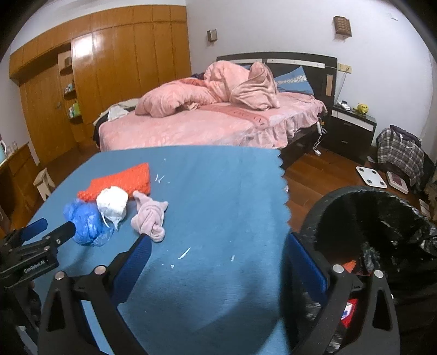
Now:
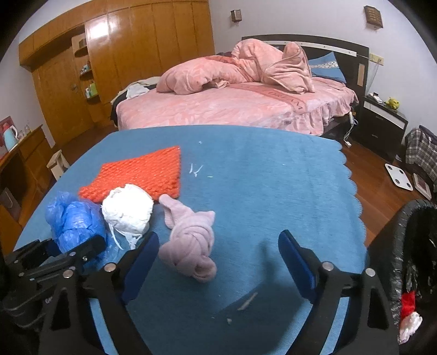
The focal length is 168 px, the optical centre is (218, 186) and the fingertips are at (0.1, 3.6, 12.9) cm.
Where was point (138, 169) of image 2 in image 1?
[119, 179]
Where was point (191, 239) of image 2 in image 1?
[149, 212]
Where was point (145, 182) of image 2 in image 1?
[124, 186]
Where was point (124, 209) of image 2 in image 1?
[111, 200]
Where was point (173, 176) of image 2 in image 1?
[143, 182]
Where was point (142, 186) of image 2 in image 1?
[122, 188]
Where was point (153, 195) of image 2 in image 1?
[128, 191]
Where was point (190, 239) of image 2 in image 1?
[148, 212]
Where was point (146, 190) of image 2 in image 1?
[125, 191]
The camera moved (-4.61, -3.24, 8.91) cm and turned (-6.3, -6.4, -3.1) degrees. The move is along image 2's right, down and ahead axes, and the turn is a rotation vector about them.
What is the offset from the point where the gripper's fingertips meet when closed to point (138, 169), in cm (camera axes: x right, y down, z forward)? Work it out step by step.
Match in image 1: (119, 179)
Lens distortion: too large to triangulate
Depth ≈ 21.0 cm
Right of the camera ≈ -11.0 cm
Down from the camera ≈ -2.4 cm
Offset = (right, down, depth) − fingertips = (-11.0, -2.4, 21.0) − (0.1, 3.6, 12.9) = (-11.1, -6.0, 8.1) cm
Between the fingers? no
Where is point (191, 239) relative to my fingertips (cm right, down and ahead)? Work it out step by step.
Match in image 1: (149, 212)
Lens distortion: small
Without the rotation = (149, 212) rotated by (6.3, 6.4, 3.1) degrees = (170, 190)
Disparity in y = 190 − 239 = -49 px
Pixels from centre = 190 − 186 = 4 px
Depth = (focal length × move down − pixels from centre × move ahead) ÷ disparity = (168 × (-3.24) − 4 × 8.91) ÷ (-49) = (-544.32 − 35.64) ÷ (-49) = -579.96 ÷ (-49) = 11.8 cm
Right of the camera ≈ -2.0 cm
Down from the camera ≈ 3.9 cm
Offset = (right, down, depth) − fingertips = (-2.0, 3.9, 11.8) − (0.1, 3.6, 12.9) = (-2.1, 0.3, -1.1) cm
Between the fingers? maybe
